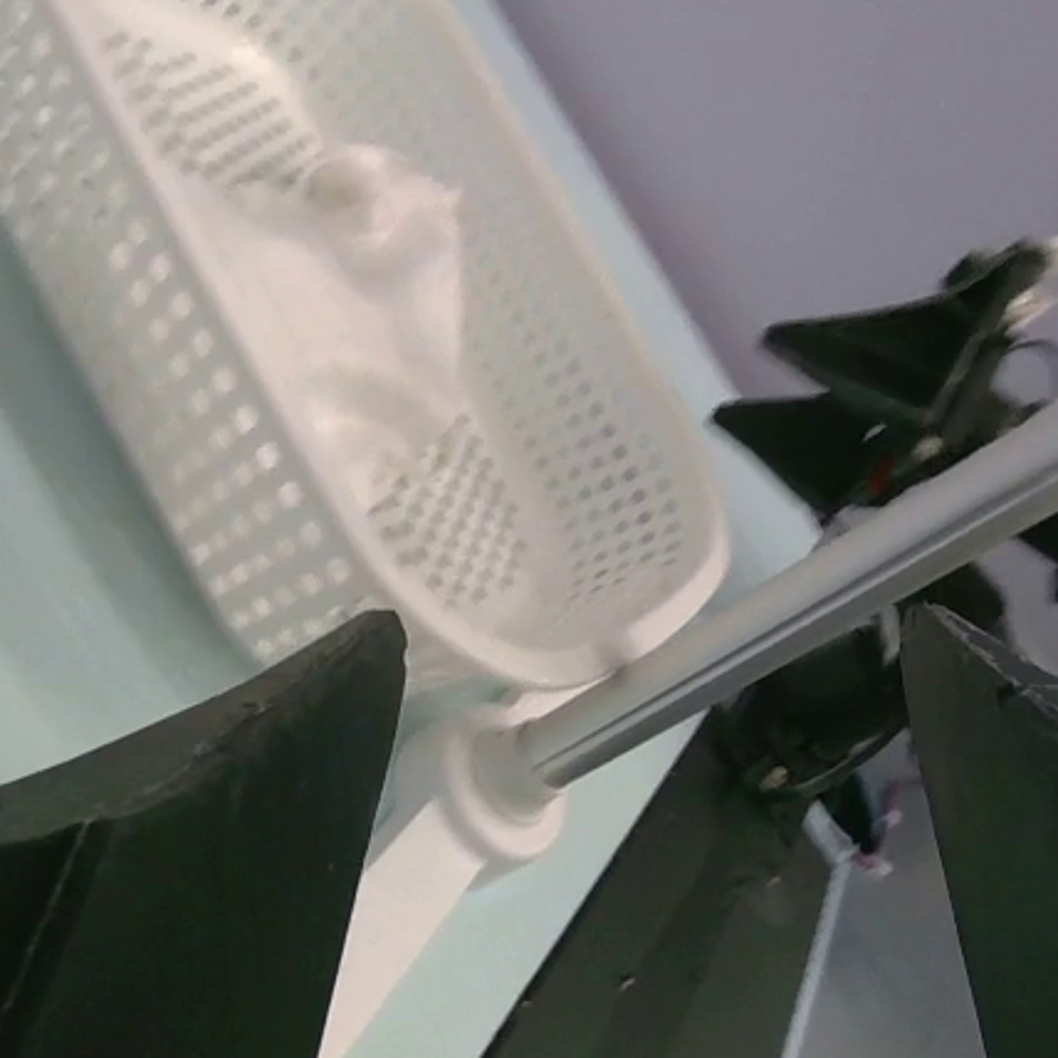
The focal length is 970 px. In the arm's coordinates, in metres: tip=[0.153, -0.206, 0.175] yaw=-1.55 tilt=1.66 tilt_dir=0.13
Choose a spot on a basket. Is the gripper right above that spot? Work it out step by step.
Basket: pixel (166, 92)
Spot straight below the gripper: (72, 944)
Gap right in the picture ≈ -0.110 m (measured in the arm's xy plane; from this camera angle, the point appears right of the landing spot)
Gap up in the picture ≈ 0.307 m
Picture right, in the arm's axes = (cos(yaw), sin(yaw)) = (cos(-1.55), sin(-1.55)) = (0.021, -1.000)
Picture up, in the arm's axes = (-sin(yaw), cos(yaw)) = (1.000, 0.021)
Move = gap right · picture right + gap up · picture up = -0.110 · (0.021, -1.000) + 0.307 · (1.000, 0.021) = (0.305, 0.116) m
New position = tip + move = (0.153, -0.206) + (0.305, 0.116) = (0.458, -0.090) m
Distance to move = √(0.305² + 0.116²) = 0.326 m
Lined up (within 0.02 m)? 0.326 ≥ 0.02, so no
